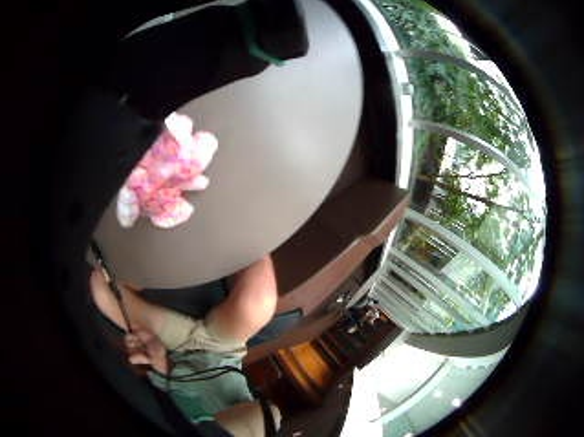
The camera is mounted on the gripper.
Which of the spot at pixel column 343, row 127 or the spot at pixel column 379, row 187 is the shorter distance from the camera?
The spot at pixel column 343, row 127.
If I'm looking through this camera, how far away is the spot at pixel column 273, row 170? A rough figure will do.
Roughly 10 in.
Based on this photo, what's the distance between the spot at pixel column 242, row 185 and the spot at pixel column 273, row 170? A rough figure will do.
Roughly 3 in.
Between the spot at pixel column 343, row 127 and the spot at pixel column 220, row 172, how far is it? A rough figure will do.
Roughly 12 in.
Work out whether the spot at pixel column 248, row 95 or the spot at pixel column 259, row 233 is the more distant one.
The spot at pixel column 259, row 233.
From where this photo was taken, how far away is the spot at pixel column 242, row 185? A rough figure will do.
Roughly 10 in.
